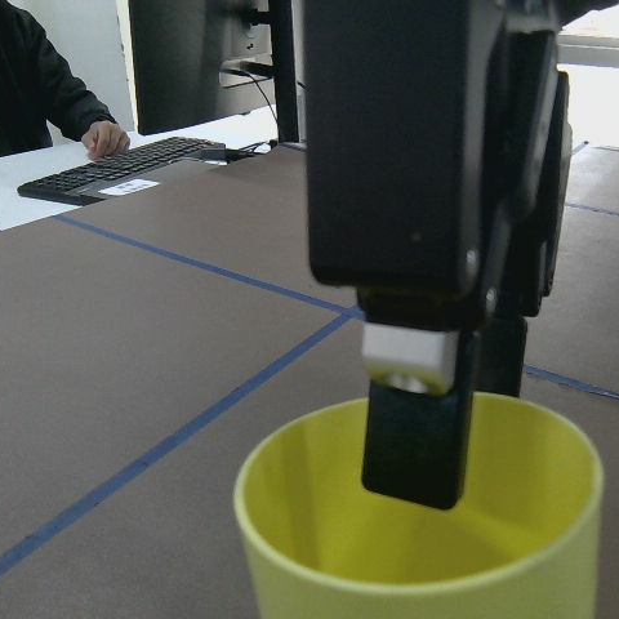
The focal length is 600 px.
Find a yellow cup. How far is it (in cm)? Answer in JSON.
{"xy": [335, 551], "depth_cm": 14.7}
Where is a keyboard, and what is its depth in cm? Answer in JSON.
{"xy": [61, 190], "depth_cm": 97.6}
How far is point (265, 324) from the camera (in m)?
0.470
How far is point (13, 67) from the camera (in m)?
1.222
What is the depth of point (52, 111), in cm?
127.9
